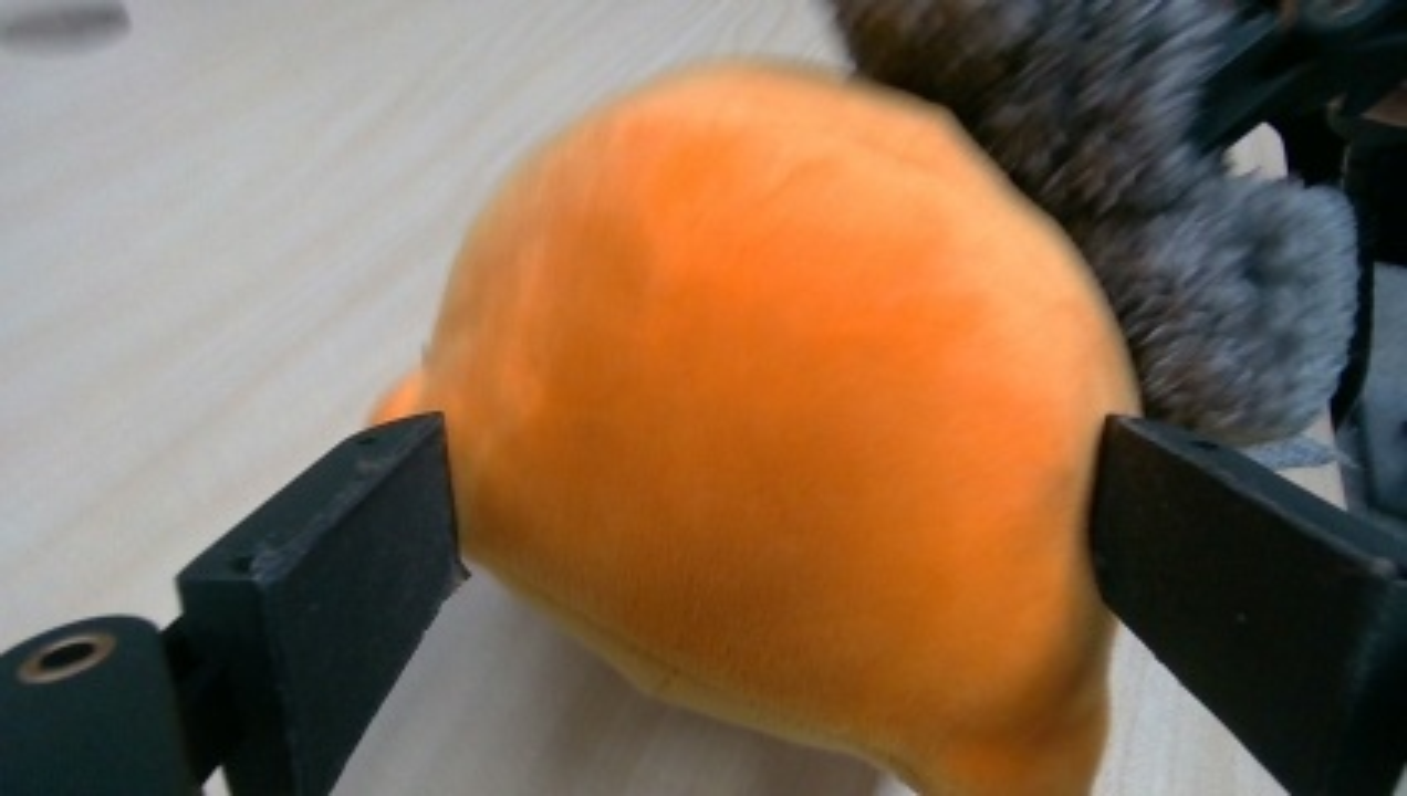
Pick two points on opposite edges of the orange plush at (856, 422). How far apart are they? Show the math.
True size ≈ 9.0 cm
Opposite edges: (453, 278), (1088, 506)
Size in the image = √((1088 − 453)² + (506 − 278)²) = 675 px
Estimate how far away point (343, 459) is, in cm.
8.2
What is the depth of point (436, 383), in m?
0.105
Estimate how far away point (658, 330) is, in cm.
8.4
